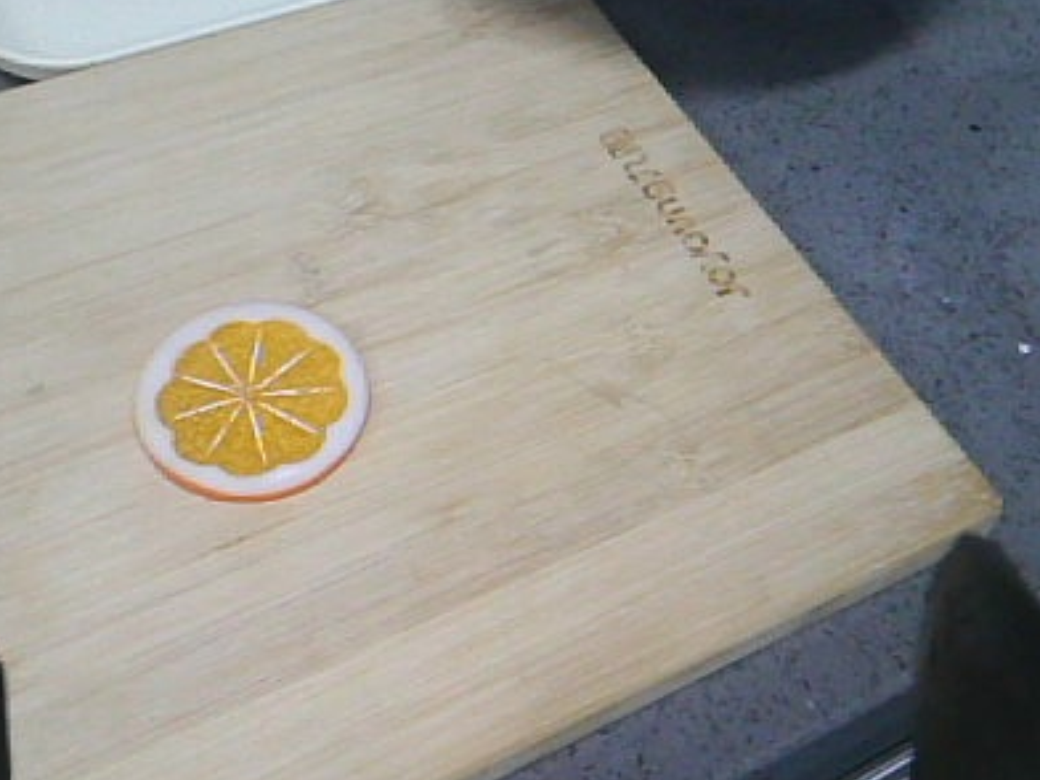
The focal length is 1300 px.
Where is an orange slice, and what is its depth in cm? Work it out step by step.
Pixel: (256, 391)
Endpoints: (136, 400), (367, 400)
Size in pixels = 367 - 136 = 231 px
True size ≈ 5.6 cm
Depth = focal length × true size / size in pixels = 1300 × 5.6 / 231 = 31.5 cm
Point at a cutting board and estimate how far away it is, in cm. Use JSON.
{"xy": [638, 457], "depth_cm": 32.5}
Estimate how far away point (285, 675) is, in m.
0.287
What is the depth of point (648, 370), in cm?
34.0
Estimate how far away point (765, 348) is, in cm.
34.6
